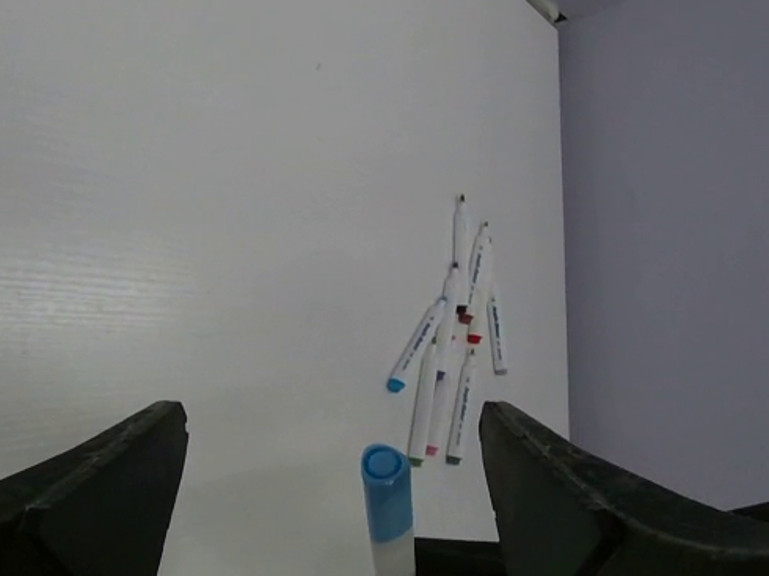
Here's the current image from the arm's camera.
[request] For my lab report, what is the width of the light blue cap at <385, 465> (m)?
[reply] Looks like 0.012 meters.
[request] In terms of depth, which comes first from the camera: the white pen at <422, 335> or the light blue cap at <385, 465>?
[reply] That's the light blue cap.
